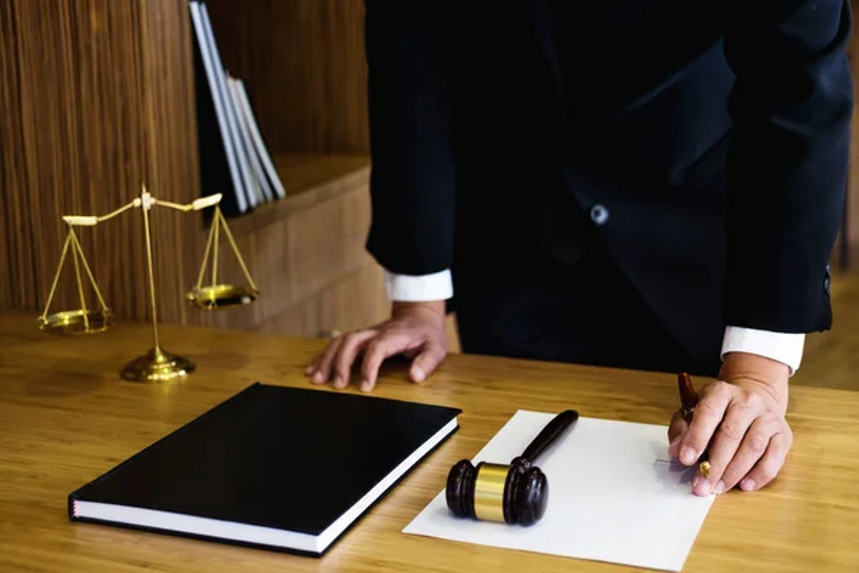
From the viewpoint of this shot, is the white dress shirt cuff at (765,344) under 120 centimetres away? Nope
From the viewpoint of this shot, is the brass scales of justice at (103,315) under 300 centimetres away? Yep
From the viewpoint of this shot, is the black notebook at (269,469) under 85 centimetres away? Nope
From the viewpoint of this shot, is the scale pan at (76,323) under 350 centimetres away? Yep
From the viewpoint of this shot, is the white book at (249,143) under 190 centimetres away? Nope
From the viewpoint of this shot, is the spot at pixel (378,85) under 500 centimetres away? Yep
